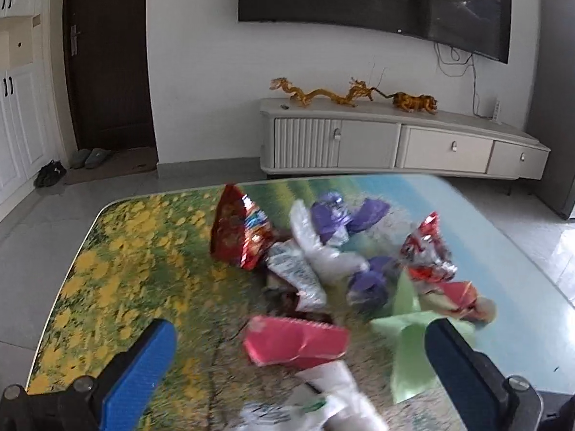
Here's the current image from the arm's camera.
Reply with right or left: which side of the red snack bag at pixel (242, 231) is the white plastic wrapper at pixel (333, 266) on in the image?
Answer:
right
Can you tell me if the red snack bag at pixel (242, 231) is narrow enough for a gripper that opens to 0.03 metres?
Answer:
No.
